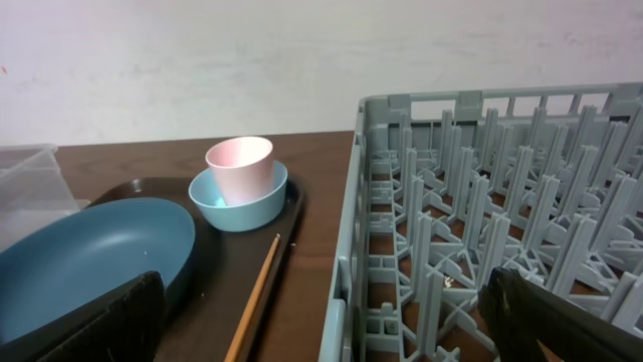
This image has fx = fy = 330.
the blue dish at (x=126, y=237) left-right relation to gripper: left
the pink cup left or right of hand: left
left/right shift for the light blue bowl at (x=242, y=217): 8.6 centimeters left
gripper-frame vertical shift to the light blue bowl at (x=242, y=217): 11.8 centimeters down
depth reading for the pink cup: 39.2 centimeters
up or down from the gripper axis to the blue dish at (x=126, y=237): down
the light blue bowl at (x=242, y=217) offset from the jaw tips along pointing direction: 24.0 centimeters
